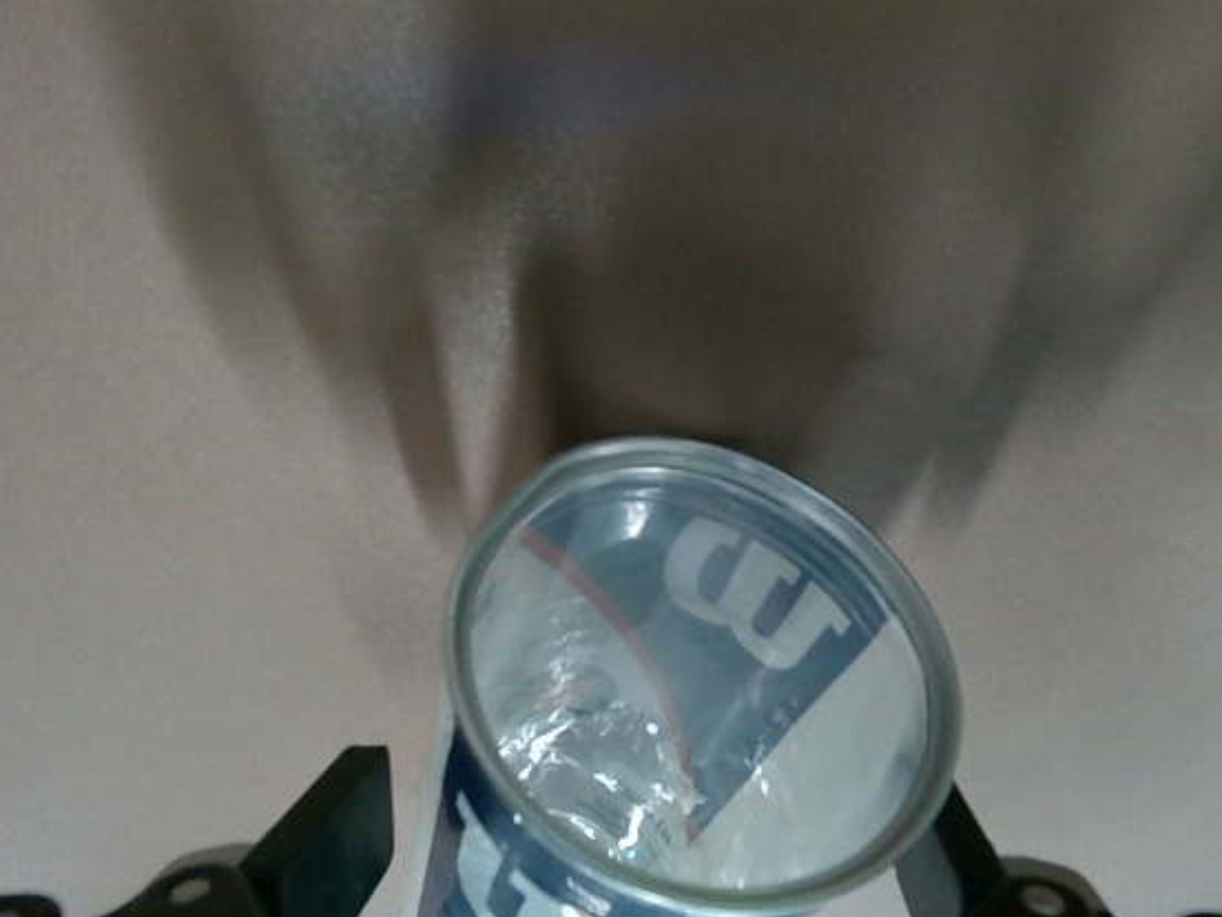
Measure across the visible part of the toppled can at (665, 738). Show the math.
Physical span: about 6.8 cm
Edge pixels: (453, 706), (950, 781)
Apparent span = sqrt((950 - 453)^2 + (781 - 706)^2) = 503 px
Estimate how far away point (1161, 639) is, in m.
0.197
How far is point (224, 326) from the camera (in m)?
0.130
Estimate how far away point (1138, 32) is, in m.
0.100
